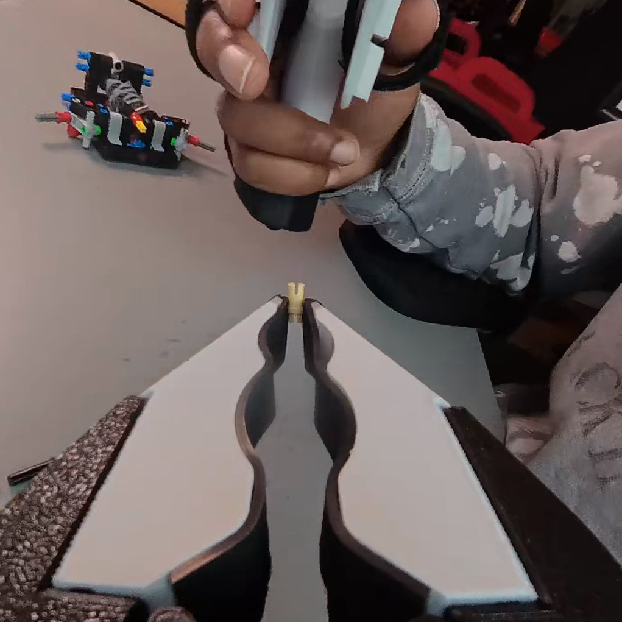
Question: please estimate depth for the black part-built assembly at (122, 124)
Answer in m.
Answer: 0.359 m

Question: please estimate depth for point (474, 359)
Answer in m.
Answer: 0.385 m

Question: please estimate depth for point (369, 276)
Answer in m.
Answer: 0.389 m

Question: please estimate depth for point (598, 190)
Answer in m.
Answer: 0.370 m

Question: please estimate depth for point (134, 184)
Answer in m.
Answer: 0.349 m

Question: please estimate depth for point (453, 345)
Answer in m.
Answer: 0.385 m

